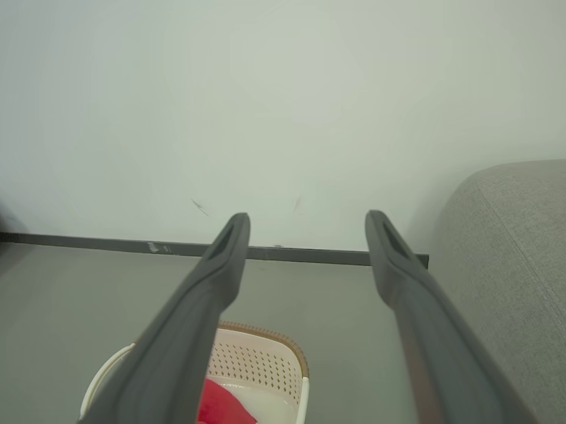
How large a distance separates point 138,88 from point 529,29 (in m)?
0.67

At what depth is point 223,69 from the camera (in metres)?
0.52

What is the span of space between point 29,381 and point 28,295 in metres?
0.30

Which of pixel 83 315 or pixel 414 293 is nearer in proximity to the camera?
pixel 414 293

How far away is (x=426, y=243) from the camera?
0.64 metres

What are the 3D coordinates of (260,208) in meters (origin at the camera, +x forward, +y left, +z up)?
(0.691, 0.052, 0.008)

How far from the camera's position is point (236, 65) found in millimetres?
514

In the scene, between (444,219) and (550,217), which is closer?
(550,217)

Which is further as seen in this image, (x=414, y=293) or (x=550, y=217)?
(x=550, y=217)

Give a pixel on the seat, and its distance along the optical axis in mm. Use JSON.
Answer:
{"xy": [552, 247], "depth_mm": 271}

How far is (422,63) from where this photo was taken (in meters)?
0.44

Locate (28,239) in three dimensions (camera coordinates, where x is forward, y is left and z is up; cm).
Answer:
(98.4, 86.1, -9.3)

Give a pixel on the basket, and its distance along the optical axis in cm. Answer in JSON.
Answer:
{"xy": [262, 360], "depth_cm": 47.8}

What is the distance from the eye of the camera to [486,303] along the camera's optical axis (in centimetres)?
31.1

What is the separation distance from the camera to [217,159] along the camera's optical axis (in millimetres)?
638

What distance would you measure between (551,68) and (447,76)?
144mm

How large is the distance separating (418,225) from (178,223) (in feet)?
1.94

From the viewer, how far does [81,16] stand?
1.714 feet

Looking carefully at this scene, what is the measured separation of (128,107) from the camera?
613mm
